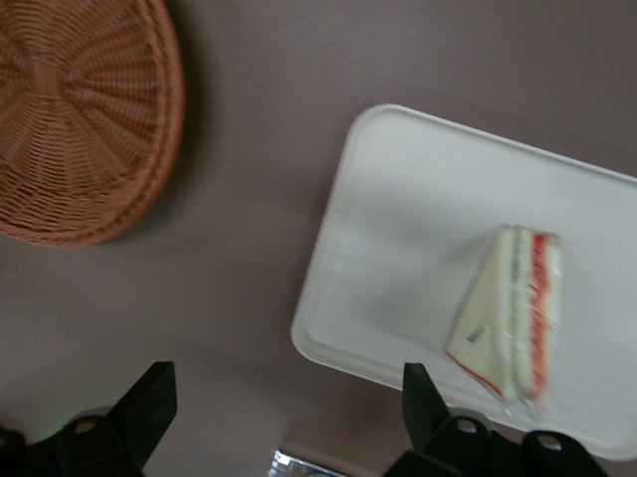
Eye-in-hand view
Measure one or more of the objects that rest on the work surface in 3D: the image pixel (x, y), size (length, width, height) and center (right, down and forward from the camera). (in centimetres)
1. clear plastic object: [503, 336], [13.5, 5.2, 9.9], [15.9, 6.5, 31.6] cm

